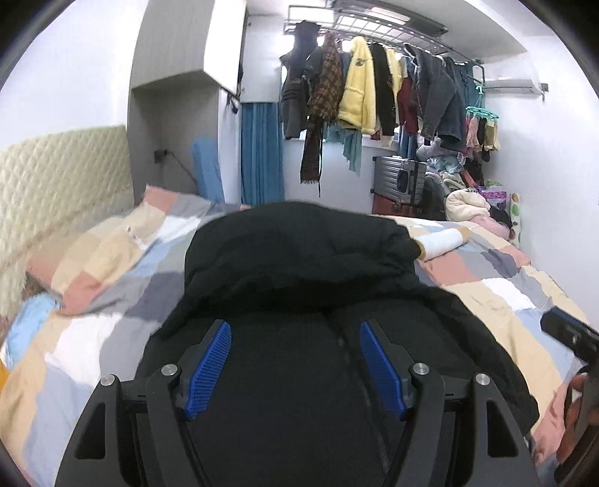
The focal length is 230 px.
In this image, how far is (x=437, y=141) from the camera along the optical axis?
1462mm

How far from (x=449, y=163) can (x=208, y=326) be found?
7.481 feet

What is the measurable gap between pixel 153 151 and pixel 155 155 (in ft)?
0.125

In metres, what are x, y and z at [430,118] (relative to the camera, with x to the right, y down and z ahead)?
(0.941, -1.007, 1.207)

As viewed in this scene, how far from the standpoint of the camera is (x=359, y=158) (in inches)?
66.55

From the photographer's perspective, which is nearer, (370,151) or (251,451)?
(251,451)

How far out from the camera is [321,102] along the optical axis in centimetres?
102.3

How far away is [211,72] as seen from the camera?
89.3 centimetres

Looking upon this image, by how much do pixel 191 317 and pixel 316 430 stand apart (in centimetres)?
26.1

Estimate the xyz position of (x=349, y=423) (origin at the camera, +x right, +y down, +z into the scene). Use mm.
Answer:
(55, 172, 195)

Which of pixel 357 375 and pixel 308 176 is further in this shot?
pixel 308 176

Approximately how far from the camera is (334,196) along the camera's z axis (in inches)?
93.50

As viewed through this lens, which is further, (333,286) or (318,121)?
(318,121)

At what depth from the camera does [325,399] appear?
0.736 feet

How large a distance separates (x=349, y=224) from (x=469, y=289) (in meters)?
0.397

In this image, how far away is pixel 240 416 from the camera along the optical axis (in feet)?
0.673

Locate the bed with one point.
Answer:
(93, 300)

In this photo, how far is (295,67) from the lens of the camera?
112.4 cm
